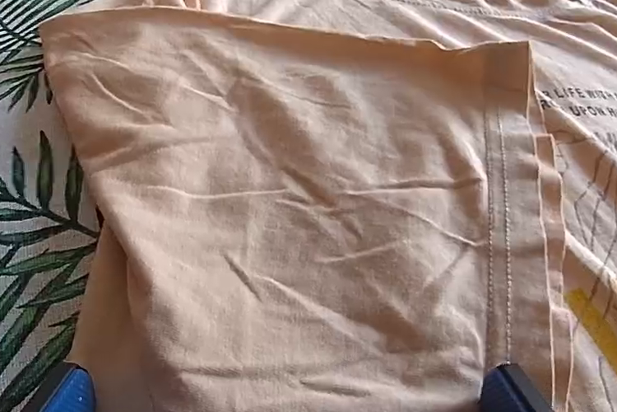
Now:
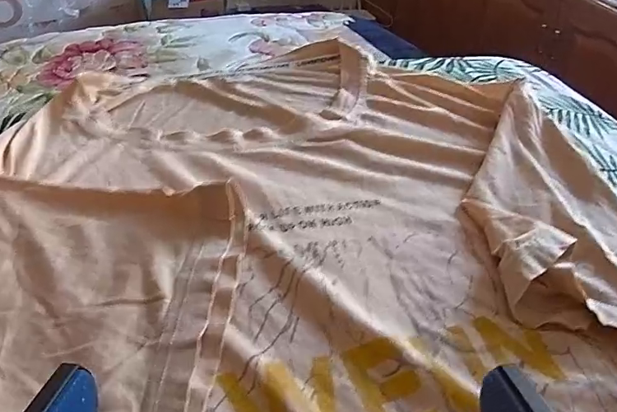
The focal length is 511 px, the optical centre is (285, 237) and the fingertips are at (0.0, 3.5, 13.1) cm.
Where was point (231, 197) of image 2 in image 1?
[528, 59]
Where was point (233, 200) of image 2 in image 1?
[529, 64]
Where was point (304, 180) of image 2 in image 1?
[570, 60]
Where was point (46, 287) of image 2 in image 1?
[299, 158]
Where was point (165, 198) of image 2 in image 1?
[438, 54]
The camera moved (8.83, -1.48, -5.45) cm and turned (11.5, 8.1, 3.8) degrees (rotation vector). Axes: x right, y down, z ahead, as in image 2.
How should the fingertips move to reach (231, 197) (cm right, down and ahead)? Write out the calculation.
Match in image 1: (528, 59)
Lens distortion: too large to triangulate
Depth ≈ 24.8 cm
Right of the camera = (x − centre x) × depth ÷ focal length = (231 − 285) × 24.8 ÷ 511 = -2.6 cm
Down from the camera = (y − centre y) × depth ÷ focal length = (197 − 237) × 24.8 ÷ 511 = -1.9 cm
From the fingertips = (right, down, depth) − fingertips = (-2.6, -1.9, 24.8) − (0.0, 3.5, 13.1) = (-2.6, -5.4, 11.7) cm
Between the fingers? no
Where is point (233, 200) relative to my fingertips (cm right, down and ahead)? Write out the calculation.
Match in image 1: (529, 64)
Lens distortion: too large to triangulate
Depth ≈ 24.8 cm
Right of the camera = (x − centre x) × depth ÷ focal length = (233 − 285) × 24.8 ÷ 511 = -2.5 cm
Down from the camera = (y − centre y) × depth ÷ focal length = (200 − 237) × 24.8 ÷ 511 = -1.8 cm
From the fingertips = (right, down, depth) − fingertips = (-2.5, -1.8, 24.8) − (0.0, 3.5, 13.1) = (-2.5, -5.3, 11.7) cm
Between the fingers? no
